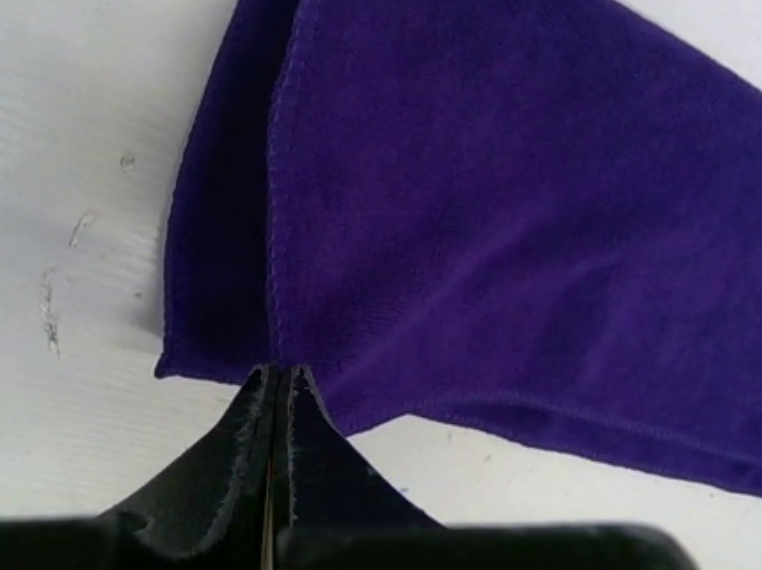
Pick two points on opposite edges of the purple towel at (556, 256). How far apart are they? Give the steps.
True size ≈ 15.4 cm
Edge pixels: (502, 434), (632, 14)
Size in the image = √((632 − 502)² + (434 − 14)²) = 440 px
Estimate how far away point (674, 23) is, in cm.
22.2
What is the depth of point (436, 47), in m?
0.194
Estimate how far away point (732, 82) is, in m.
0.234
